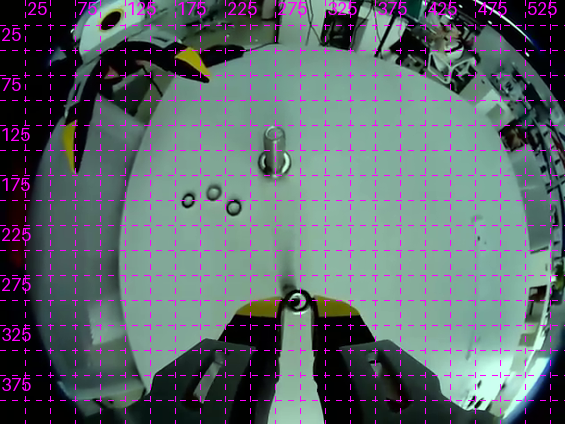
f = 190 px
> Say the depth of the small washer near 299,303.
117 mm
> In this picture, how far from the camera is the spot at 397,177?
225 mm
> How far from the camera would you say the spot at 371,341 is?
63 mm
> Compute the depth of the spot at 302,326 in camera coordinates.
172 mm
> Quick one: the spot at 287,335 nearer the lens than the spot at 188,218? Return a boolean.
True
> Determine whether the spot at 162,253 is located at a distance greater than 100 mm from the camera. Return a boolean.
True
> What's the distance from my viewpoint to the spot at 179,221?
193 mm
